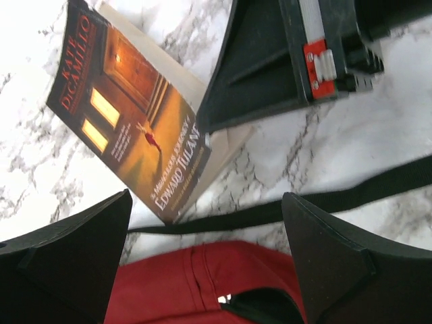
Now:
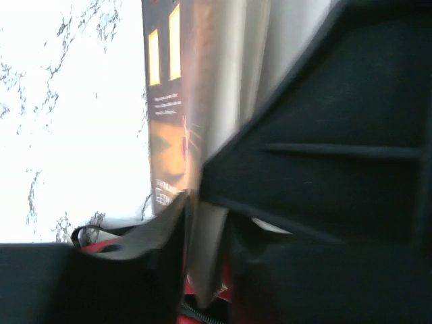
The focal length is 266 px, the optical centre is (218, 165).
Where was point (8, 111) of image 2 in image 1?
[48, 133]
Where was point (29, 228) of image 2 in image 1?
hidden
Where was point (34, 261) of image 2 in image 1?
on the gripper
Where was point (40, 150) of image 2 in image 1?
[76, 172]
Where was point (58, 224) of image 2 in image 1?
hidden
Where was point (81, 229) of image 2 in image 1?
hidden
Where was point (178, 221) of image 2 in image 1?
on the gripper
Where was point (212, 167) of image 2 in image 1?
moved
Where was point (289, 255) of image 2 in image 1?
on the gripper
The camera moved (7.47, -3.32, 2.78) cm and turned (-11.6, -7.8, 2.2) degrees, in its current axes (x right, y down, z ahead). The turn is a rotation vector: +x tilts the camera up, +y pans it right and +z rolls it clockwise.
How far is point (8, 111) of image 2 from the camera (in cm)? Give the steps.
Match in image 1: (48, 133)
Lens distortion: small
With the camera's turn undone = (48, 133) rotated by (11.6, 7.8, -2.2) degrees = (87, 87)
Shift in x = 87 − 8 = 79 px
Pixels from centre = 87 − 218 = -131 px
Depth = (focal length × move right − pixels from centre × move ahead) ÷ shift = (266 × 7.47 − (-131) × 2.78) ÷ 79 = (1987.02 − (-364.18)) ÷ 79 = 2351.2 ÷ 79 = 29.8 cm
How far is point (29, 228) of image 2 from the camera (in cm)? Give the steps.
Match in image 1: hidden, so can't triangulate
Estimated depth ≈ 32.4 cm
